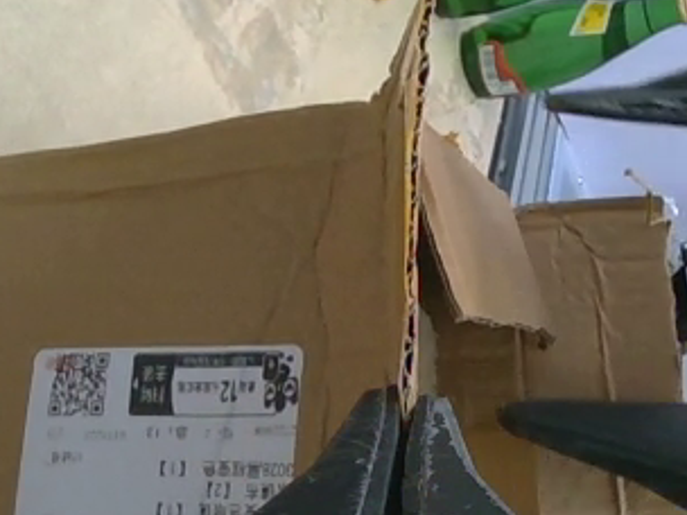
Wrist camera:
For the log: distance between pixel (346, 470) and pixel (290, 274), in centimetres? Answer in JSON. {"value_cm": 10.1}
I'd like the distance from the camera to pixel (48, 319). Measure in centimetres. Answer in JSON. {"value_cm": 23.3}
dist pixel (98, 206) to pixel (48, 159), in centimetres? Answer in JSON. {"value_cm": 2.5}
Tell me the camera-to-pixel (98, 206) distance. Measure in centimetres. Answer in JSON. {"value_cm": 23.7}
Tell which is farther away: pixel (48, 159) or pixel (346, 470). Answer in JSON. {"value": "pixel (48, 159)"}
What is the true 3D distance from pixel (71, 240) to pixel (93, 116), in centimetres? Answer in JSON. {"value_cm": 12.0}
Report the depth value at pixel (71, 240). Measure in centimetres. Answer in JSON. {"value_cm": 23.8}
